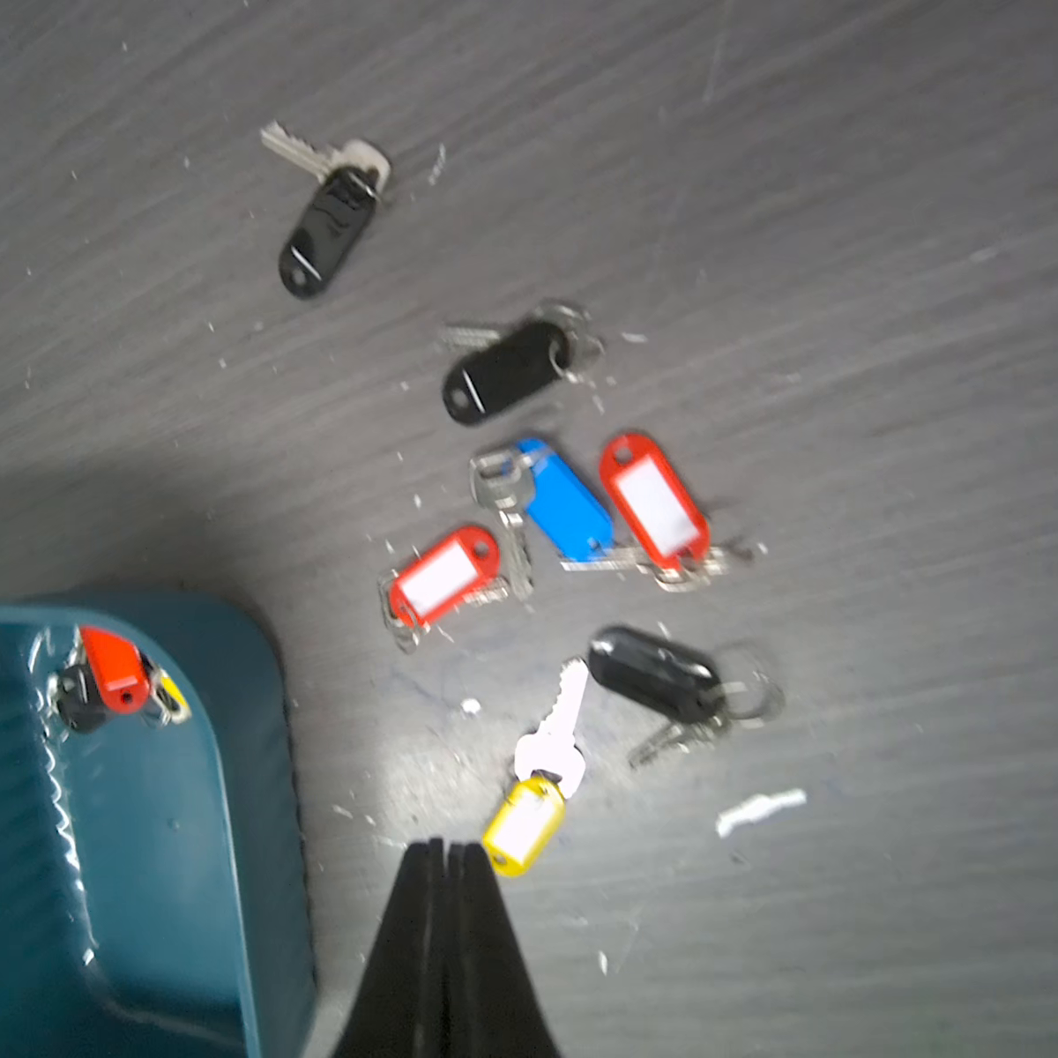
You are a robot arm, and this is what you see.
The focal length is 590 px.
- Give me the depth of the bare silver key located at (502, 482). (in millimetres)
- I'd say 223 millimetres.
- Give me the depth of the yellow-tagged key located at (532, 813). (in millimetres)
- I'd say 239 millimetres.
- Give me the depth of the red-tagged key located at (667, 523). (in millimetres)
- I'd say 207 millimetres.
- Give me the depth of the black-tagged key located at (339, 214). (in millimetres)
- I'd say 219 millimetres.
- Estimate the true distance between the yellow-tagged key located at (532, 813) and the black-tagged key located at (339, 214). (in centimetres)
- That's roughly 22.8 centimetres.
